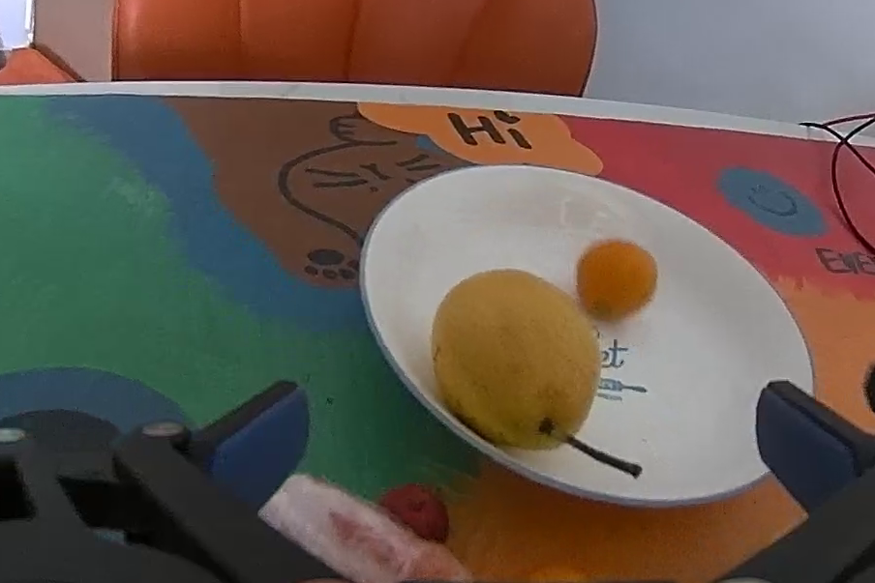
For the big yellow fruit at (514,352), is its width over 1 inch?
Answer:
Yes
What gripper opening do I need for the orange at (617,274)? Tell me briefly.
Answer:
For the orange at (617,274), the width is 1.5 inches.
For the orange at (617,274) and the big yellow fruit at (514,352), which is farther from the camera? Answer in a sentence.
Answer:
Seen from the camera, of the orange at (617,274) and the big yellow fruit at (514,352) the further one is the orange.
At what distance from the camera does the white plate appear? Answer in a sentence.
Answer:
By my estimate, the white plate is 13.0 inches from the camera.
